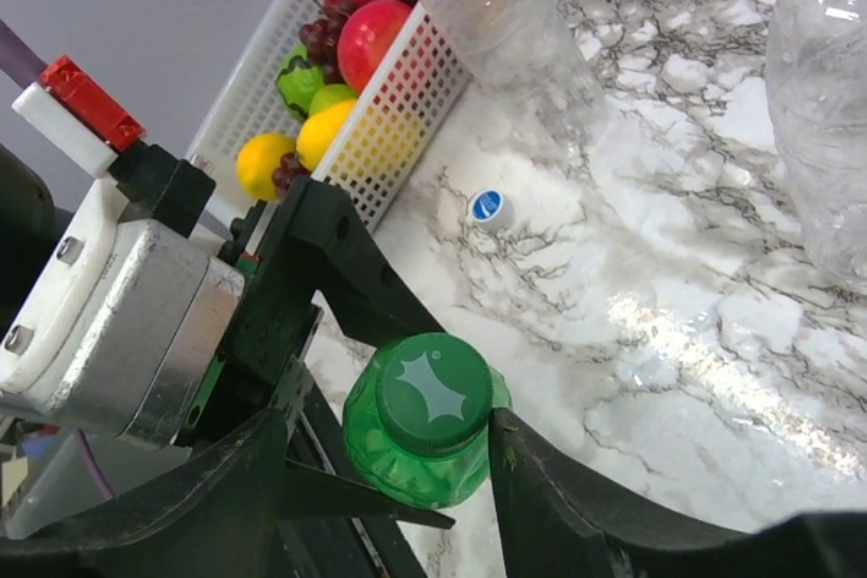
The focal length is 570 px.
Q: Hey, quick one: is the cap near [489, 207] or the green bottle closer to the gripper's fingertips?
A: the green bottle
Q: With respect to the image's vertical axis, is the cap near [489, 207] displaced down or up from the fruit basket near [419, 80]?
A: down
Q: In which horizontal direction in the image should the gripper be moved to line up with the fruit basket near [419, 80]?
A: right
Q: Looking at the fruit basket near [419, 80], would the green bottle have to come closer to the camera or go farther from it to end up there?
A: farther
